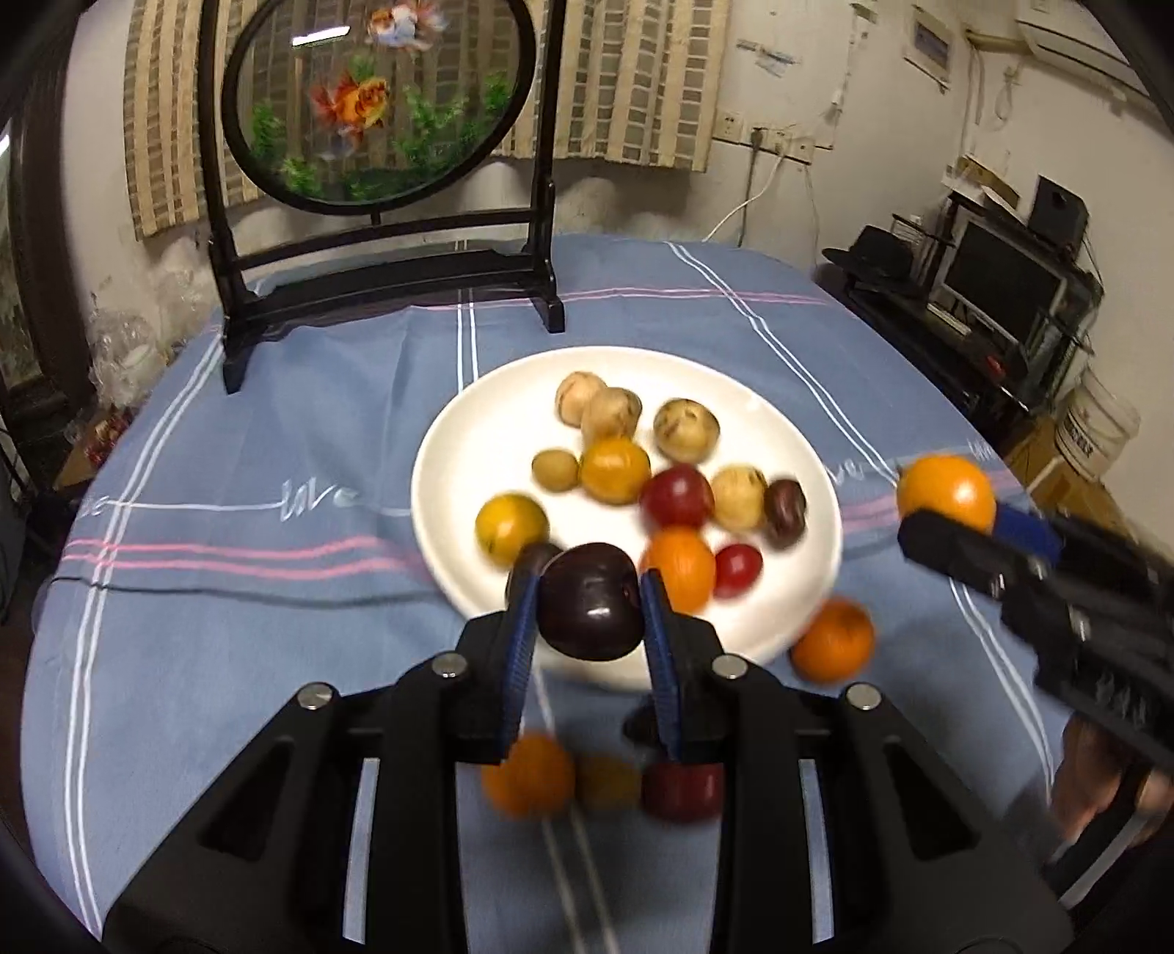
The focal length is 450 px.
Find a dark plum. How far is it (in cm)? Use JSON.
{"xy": [591, 600], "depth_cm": 10.6}
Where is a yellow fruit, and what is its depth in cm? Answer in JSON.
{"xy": [610, 782], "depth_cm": 14.9}
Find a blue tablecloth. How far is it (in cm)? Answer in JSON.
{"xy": [257, 588], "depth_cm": 20.3}
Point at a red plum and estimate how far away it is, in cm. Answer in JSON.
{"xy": [683, 793], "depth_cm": 13.9}
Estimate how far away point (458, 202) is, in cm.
90.8
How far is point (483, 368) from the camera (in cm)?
37.6
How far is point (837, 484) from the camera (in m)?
0.302
